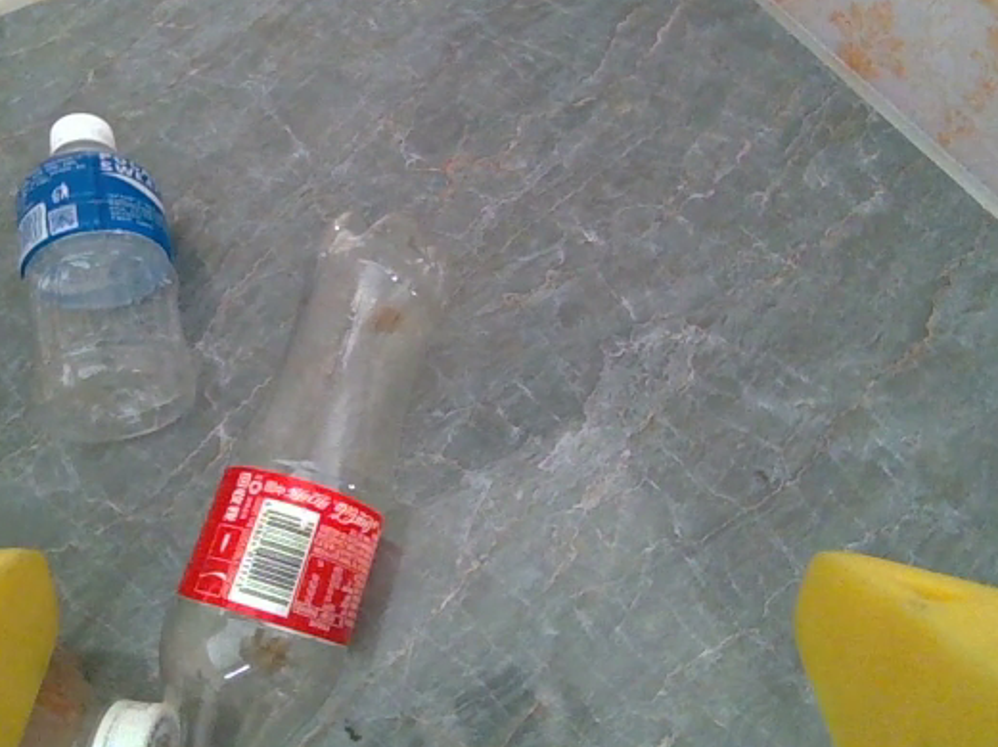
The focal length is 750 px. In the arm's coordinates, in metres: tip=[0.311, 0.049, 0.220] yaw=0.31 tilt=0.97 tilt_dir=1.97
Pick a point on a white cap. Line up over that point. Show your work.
White cap: pixel (73, 129)
Going straight down, the gripper lands at: (498, 674)
Error right in the picture ≈ -0.190 m
Error up in the picture ≈ 0.237 m
Picture right, in the arm's axes = (cos(yaw), sin(yaw)) = (cos(0.31), sin(0.31)) = (0.952, 0.305)
Picture up, in the arm's axes = (-sin(yaw), cos(yaw)) = (-0.305, 0.952)
Move = error right · picture right + error up · picture up = -0.190 · (0.952, 0.305) + 0.237 · (-0.305, 0.952) = (-0.253, 0.168) m
Target = tip + move = (0.311, 0.049) + (-0.253, 0.168) = (0.058, 0.217) m
Length of the move = √((-0.253)² + 0.168²) = 0.304 m
Lined up already (within 0.02 m)? 0.304 ≥ 0.02, so no
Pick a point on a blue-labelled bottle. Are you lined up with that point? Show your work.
Blue-labelled bottle: pixel (115, 364)
Going straight down, the gripper lands at: (498, 674)
Error right in the picture ≈ -0.138 m
Error up in the picture ≈ 0.106 m
Picture right, in the arm's axes = (cos(yaw), sin(yaw)) = (cos(0.31), sin(0.31)) = (0.952, 0.305)
Picture up, in the arm's axes = (-sin(yaw), cos(yaw)) = (-0.305, 0.952)
Move = error right · picture right + error up · picture up = -0.138 · (0.952, 0.305) + 0.106 · (-0.305, 0.952) = (-0.164, 0.059) m
Target = tip + move = (0.311, 0.049) + (-0.164, 0.059) = (0.147, 0.108) m
Length of the move = √((-0.164)² + 0.059²) = 0.174 m
Lined up (within 0.02 m)? 0.174 ≥ 0.02, so no
